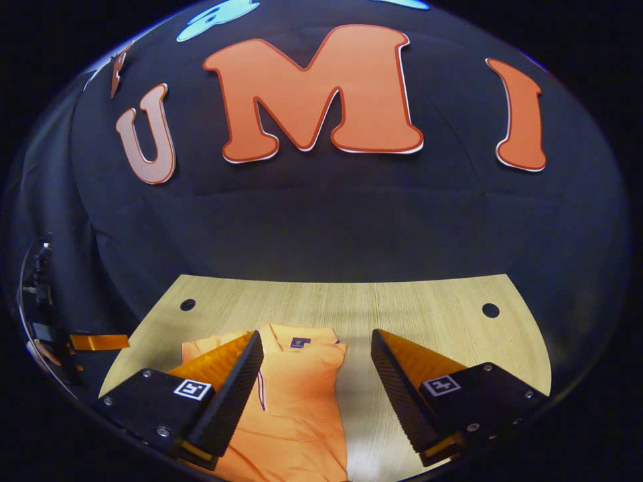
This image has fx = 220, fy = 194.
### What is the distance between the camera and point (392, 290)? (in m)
roughly 0.525m

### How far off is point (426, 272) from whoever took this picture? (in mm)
roughly 504mm

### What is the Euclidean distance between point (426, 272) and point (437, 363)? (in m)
roughly 0.469m

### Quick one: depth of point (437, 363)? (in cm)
roughly 8.5cm

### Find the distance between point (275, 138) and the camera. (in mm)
roughly 329mm

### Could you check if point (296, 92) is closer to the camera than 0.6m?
yes

